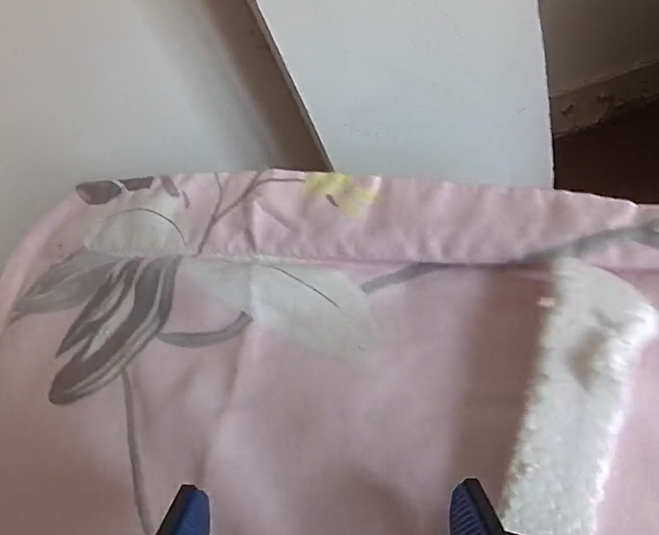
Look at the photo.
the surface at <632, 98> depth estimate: 35.0 in.
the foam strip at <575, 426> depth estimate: 5.0 in.
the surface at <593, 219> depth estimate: 6.1 in.
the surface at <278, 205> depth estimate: 8.1 in.
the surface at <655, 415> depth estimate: 4.8 in.
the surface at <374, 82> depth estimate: 19.8 in.
